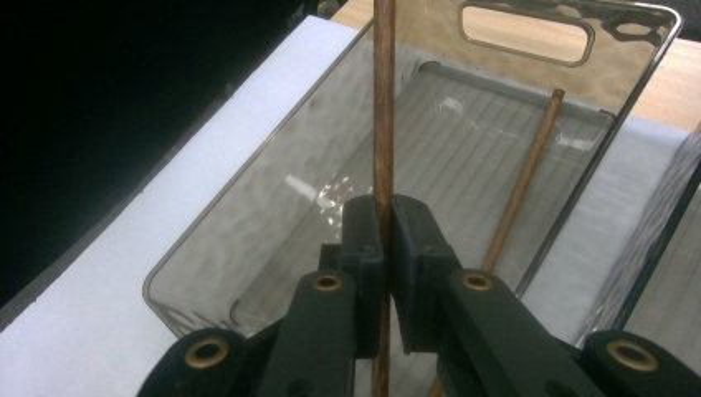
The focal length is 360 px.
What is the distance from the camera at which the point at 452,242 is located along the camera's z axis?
22.6cm

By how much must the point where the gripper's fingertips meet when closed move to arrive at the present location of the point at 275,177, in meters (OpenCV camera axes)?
(-0.056, -0.020, 0.117)

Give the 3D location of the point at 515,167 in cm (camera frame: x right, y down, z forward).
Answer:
(10.9, -2.0, 23.6)

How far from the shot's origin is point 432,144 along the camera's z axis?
0.263m

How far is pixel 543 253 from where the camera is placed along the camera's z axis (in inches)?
7.97

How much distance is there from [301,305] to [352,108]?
0.214m

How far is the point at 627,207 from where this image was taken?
0.675ft

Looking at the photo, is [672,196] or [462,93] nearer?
[672,196]

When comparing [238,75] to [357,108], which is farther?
[238,75]

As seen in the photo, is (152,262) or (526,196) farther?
(152,262)

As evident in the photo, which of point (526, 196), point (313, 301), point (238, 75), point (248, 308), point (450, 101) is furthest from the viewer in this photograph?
point (238, 75)

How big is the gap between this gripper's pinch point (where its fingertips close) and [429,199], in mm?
139

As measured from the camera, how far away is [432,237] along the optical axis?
0.080 m

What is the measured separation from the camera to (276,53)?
37.3cm

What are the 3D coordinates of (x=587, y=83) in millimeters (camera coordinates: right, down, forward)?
(153, -74, 229)

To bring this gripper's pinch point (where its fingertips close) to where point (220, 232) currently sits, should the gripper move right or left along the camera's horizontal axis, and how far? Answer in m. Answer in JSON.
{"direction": "left", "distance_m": 0.085}

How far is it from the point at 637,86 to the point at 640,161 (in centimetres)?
8.0

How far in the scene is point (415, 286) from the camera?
7.4 centimetres

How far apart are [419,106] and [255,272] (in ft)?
0.577

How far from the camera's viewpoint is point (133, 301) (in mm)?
277

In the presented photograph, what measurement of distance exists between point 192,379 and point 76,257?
0.366 meters

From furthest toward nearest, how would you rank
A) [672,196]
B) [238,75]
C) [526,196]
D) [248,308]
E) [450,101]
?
[238,75] → [450,101] → [248,308] → [526,196] → [672,196]

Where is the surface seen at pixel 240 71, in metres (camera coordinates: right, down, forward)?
(-0.115, -0.133, 0.376)

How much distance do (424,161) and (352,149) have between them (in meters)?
0.057

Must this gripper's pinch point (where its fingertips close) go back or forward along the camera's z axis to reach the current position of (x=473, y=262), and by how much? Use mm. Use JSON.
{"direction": "forward", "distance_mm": 104}

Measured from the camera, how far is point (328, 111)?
0.790 ft
